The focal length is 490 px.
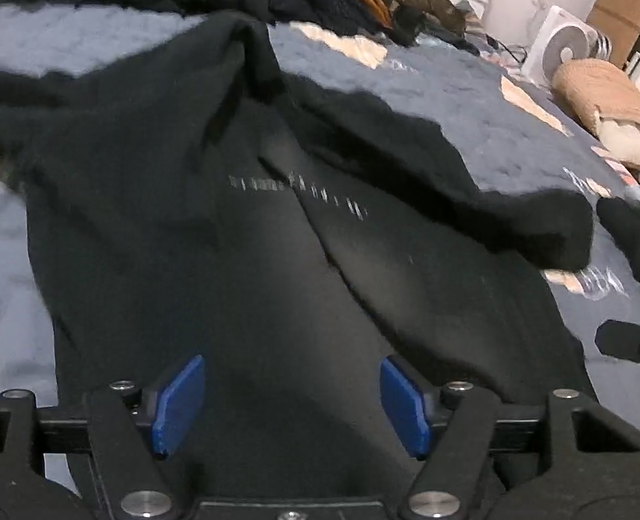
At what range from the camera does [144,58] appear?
1.257 ft

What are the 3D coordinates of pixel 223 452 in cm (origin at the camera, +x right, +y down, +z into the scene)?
(-4.1, 8.4, 19.7)

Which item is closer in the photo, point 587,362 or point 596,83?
point 587,362

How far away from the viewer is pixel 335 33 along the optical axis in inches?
36.27

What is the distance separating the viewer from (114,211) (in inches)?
10.30

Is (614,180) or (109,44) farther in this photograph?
(614,180)

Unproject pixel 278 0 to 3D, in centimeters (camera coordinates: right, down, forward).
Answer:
(-7.3, -48.9, 82.6)

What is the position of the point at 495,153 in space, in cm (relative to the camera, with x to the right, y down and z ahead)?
(26.0, -15.5, 67.5)

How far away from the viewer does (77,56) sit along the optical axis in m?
0.462

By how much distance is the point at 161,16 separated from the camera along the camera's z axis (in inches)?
25.31

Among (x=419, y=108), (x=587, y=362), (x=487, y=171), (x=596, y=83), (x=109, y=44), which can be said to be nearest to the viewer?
(x=587, y=362)

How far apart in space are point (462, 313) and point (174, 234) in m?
0.193

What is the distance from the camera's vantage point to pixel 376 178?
42.9cm

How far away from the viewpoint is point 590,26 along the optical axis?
1626 mm

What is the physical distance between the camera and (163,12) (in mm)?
656

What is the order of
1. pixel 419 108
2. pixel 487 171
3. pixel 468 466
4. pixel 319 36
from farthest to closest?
pixel 319 36 > pixel 419 108 > pixel 487 171 > pixel 468 466

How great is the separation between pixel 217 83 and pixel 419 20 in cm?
89.8

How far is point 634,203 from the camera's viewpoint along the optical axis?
1.920 feet

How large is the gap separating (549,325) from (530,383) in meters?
0.075

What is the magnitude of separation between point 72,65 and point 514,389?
1.649 feet

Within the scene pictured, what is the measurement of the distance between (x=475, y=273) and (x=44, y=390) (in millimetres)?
314

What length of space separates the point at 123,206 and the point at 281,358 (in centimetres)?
12.9

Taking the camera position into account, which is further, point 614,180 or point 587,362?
point 614,180
